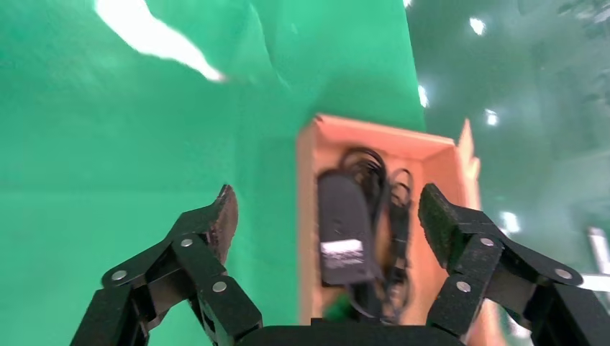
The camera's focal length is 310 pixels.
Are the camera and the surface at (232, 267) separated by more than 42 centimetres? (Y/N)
N.
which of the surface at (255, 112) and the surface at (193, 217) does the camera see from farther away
The surface at (255, 112).
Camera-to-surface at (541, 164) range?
Roughly 166 centimetres.
